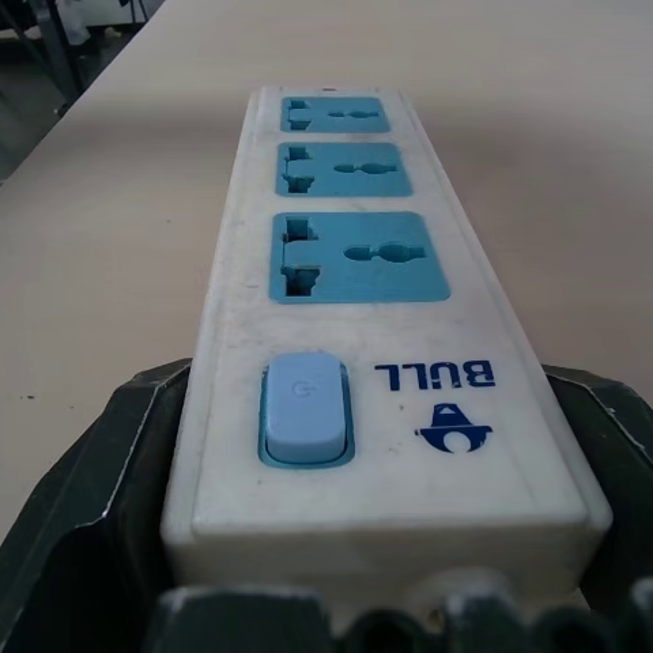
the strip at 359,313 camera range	8.7 cm
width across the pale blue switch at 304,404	1.1 cm
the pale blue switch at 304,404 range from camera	6.9 cm
